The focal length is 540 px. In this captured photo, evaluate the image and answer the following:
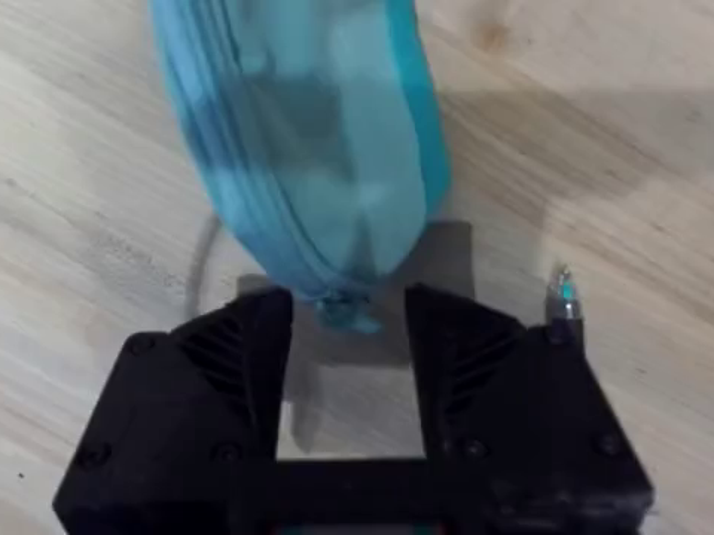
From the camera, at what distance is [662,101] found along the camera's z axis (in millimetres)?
201

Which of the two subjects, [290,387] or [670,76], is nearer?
[670,76]

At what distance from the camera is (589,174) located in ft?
0.684

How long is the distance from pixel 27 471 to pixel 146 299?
11.1 centimetres

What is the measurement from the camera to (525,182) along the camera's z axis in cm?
21.1

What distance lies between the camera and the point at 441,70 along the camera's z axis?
20.5 centimetres

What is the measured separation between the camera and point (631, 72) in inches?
7.84

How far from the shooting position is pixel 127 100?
8.54 inches

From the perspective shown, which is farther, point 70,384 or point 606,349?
point 70,384

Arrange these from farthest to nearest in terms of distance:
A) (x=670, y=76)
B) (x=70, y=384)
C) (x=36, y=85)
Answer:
1. (x=70, y=384)
2. (x=36, y=85)
3. (x=670, y=76)

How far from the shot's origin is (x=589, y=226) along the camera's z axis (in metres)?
0.213

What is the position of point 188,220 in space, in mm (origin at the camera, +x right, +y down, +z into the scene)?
(-71, -20, 226)

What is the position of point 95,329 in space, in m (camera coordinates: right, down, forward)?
(-0.117, 0.028, 0.240)

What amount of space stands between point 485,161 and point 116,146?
14.9cm

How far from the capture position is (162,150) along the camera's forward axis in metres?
0.220

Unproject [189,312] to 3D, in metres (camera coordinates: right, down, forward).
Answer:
(-0.073, 0.020, 0.235)

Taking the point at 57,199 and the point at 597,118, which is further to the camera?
the point at 57,199

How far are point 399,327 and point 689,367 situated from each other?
11.6 cm

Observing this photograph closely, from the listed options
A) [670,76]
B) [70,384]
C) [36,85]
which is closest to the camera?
[670,76]

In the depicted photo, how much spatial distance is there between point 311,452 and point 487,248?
11.9cm

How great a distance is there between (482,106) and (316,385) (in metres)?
0.134

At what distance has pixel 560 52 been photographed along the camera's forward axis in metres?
0.200

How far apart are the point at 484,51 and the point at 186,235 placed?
0.139 meters
